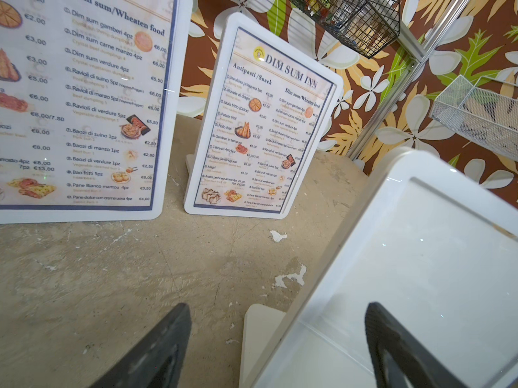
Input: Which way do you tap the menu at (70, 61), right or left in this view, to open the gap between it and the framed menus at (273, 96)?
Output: left
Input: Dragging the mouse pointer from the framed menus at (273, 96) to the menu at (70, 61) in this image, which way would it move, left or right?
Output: left
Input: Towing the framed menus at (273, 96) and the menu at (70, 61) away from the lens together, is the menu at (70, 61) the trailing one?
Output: yes
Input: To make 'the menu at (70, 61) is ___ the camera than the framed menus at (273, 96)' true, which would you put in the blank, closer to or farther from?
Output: closer to
